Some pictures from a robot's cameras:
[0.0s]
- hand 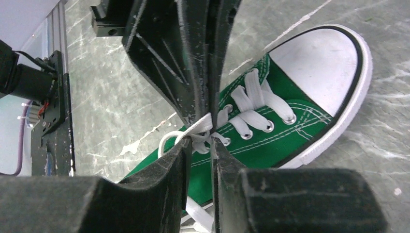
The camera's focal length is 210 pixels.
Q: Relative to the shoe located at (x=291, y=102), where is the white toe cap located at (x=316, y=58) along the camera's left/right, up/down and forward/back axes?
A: right by 0.018 meters, up by 0.032 meters, back by 0.002 meters
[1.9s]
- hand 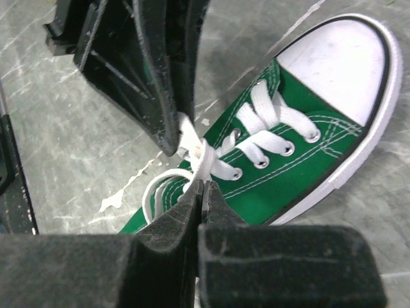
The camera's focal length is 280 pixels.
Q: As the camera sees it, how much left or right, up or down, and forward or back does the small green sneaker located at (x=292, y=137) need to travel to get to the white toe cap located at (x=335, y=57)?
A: right by 0.024 meters, up by 0.046 meters, back by 0.007 meters
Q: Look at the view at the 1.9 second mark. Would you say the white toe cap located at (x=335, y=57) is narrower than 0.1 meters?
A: yes
